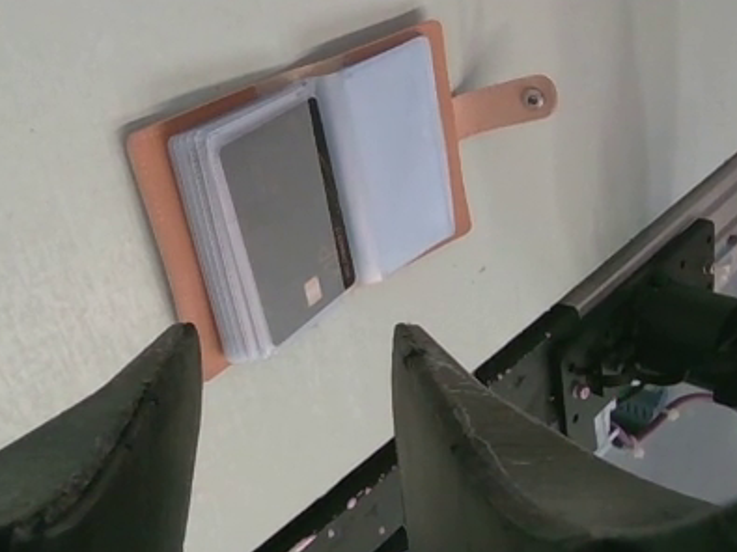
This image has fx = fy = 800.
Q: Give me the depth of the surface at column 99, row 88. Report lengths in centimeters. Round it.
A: 26 centimeters
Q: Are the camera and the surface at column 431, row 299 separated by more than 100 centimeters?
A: No
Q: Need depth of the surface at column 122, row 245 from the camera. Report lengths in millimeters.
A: 278 millimeters
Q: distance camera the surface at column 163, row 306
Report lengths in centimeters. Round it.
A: 30 centimeters
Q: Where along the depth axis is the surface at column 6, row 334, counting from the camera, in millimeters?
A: 256 millimeters
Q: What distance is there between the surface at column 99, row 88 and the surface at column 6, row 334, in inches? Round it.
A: 3 inches
